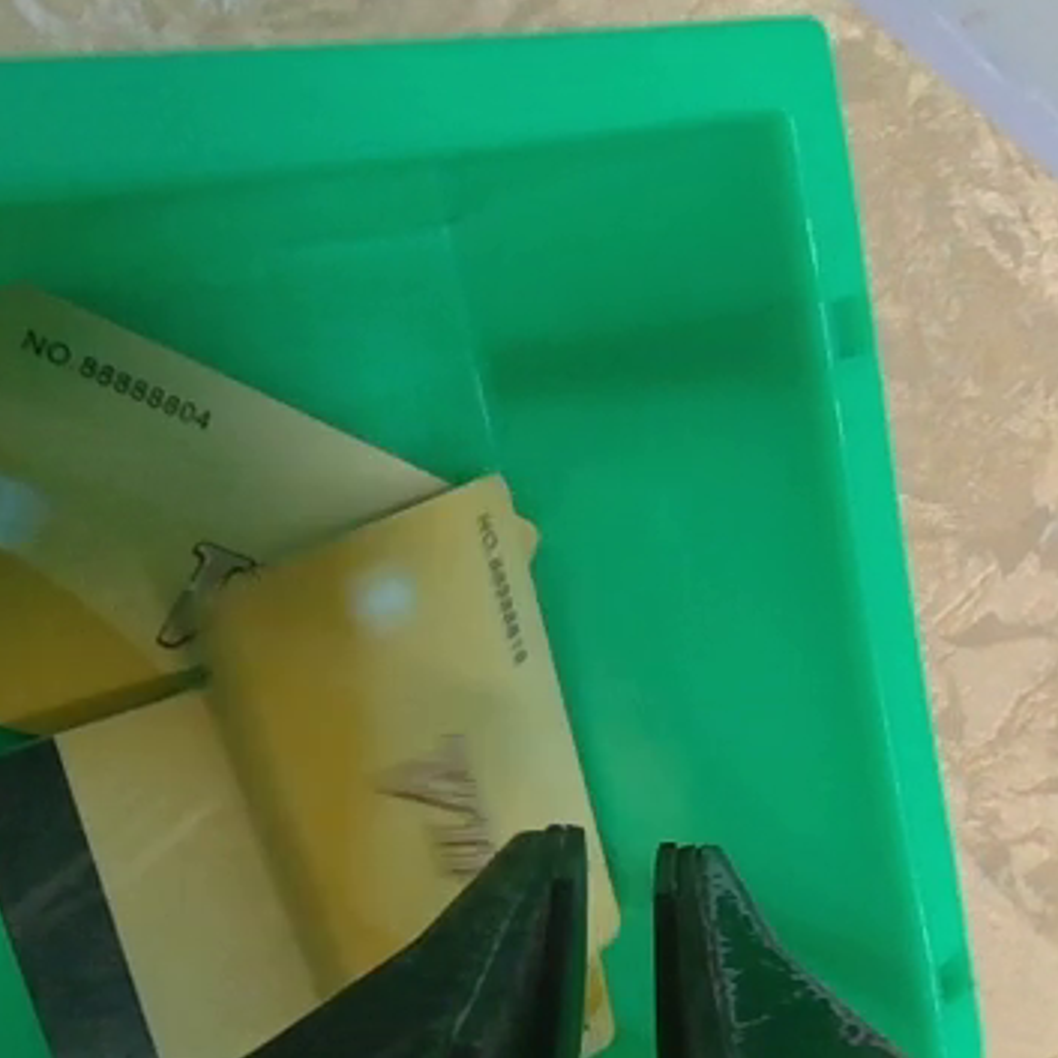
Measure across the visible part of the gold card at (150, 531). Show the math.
Physical size: about 5.2 cm
Edges: (58, 730), (224, 374)
Size in pixels = sqrt((224 - 58)^2 + (730 - 374)^2) = 393 px
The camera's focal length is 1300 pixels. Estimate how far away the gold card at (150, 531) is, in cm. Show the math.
Depth = focal length * physical size / size in pixels = 1300 * 5.2 / 393 = 17.2 cm
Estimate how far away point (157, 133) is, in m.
0.103
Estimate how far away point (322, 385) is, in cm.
19.0
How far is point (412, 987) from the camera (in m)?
0.094
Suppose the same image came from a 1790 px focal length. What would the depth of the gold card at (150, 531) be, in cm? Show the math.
Depth = focal length * physical size / size in pixels = 1790 * 5.2 / 393 = 23.7 cm
